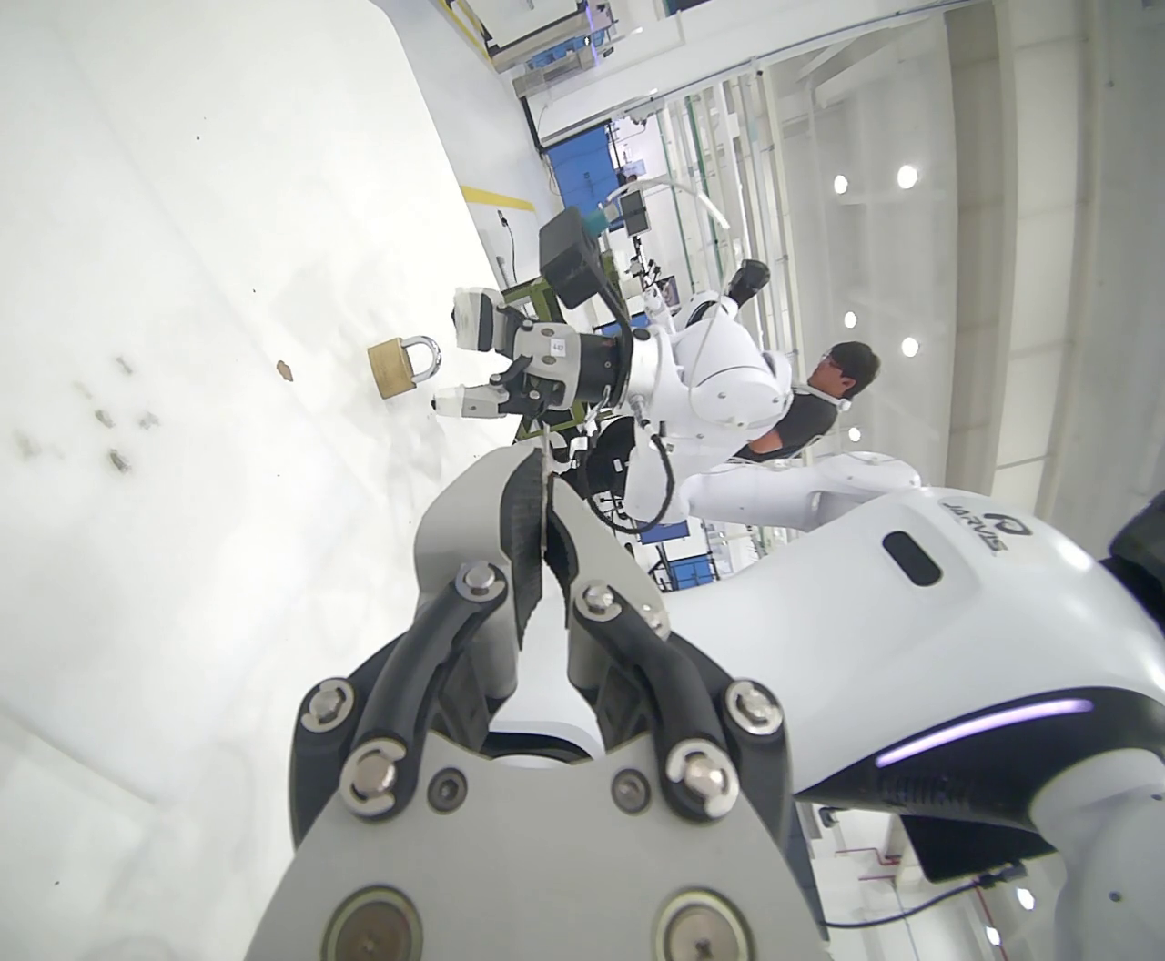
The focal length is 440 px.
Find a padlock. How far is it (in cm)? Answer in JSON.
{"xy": [394, 375], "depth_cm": 37.2}
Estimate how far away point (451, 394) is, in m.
0.320
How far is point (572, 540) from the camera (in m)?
0.106
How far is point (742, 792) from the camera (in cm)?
6.1
